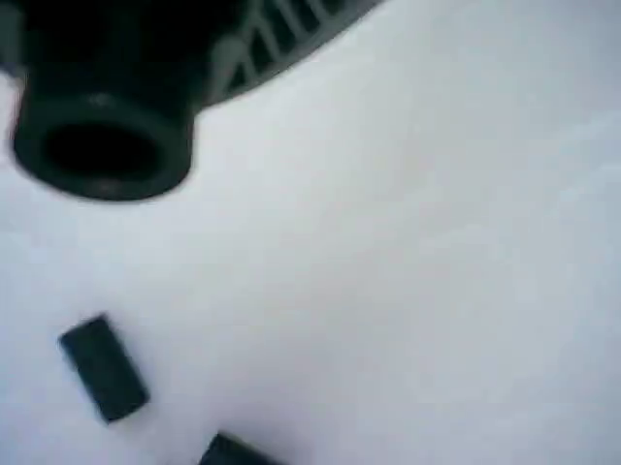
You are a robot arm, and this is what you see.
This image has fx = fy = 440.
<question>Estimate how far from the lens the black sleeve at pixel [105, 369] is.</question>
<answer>Roughly 0.278 meters from the viewpoint.</answer>
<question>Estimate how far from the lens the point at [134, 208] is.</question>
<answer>Roughly 0.313 meters from the viewpoint.</answer>
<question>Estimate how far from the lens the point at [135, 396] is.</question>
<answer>Roughly 0.279 meters from the viewpoint.</answer>
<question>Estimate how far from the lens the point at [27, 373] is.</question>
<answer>Roughly 0.272 meters from the viewpoint.</answer>
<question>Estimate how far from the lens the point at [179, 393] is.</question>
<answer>Roughly 0.291 meters from the viewpoint.</answer>
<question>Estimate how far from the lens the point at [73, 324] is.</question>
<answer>Roughly 0.286 meters from the viewpoint.</answer>
